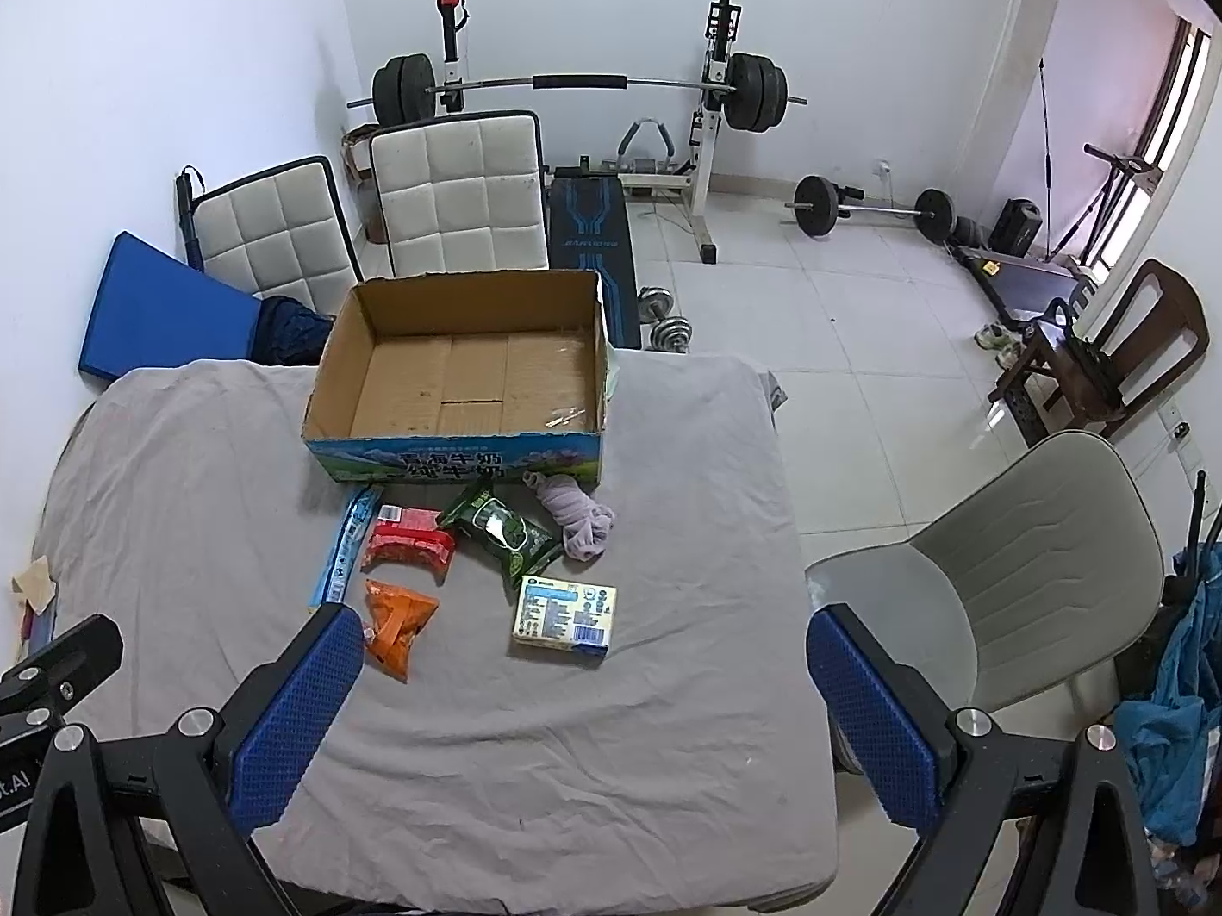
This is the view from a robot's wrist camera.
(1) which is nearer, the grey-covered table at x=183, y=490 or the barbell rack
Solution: Comparing the grey-covered table and the barbell rack, the smaller distance from the camera belongs to the grey-covered table.
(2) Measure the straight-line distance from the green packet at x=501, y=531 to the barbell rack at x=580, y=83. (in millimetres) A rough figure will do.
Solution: The green packet at x=501, y=531 and the barbell rack sit about 1875 millimeters from each other.
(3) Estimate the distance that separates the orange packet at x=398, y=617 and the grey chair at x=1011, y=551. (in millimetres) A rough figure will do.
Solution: The vector from the orange packet at x=398, y=617 to the grey chair has a length of 1066 millimeters.
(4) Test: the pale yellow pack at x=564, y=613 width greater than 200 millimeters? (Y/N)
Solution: N
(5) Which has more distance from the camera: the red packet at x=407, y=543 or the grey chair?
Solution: Between the grey chair and the red packet at x=407, y=543, the object deeper in the scene is the grey chair.
